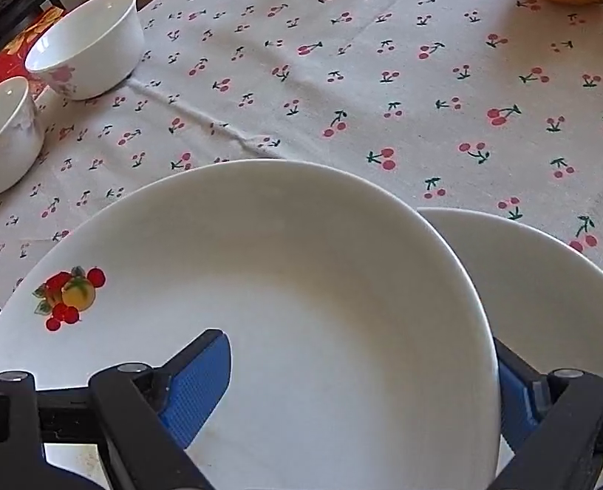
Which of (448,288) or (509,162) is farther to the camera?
(509,162)

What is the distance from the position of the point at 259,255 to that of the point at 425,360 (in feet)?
0.207

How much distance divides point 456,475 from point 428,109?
21.8 cm

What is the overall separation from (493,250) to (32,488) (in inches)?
5.89

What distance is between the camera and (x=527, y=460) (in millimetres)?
65

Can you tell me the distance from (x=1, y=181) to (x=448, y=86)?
335 millimetres

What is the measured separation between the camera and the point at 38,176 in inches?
15.78

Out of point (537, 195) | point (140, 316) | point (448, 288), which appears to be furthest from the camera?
point (537, 195)

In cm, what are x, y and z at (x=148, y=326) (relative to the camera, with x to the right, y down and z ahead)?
(-5.2, 2.8, 18.1)

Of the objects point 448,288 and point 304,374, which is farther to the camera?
point 304,374

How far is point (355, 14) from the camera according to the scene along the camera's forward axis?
0.364 m

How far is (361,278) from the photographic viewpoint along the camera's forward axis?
0.499 ft

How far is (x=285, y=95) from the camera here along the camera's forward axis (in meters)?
0.338

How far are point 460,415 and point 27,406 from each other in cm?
9.0

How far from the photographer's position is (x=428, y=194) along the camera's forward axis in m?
0.256

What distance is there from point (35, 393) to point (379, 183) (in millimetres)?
211

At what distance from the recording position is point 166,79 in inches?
16.01

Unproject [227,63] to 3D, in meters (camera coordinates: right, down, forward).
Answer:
(-0.056, -0.132, 0.387)

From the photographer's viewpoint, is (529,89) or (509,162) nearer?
(509,162)

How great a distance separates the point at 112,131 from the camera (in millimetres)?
391

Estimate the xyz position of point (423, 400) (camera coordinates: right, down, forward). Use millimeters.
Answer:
(29, 39, 130)

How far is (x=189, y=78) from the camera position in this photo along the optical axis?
395 mm

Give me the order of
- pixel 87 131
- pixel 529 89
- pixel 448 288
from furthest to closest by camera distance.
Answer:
pixel 87 131 → pixel 529 89 → pixel 448 288
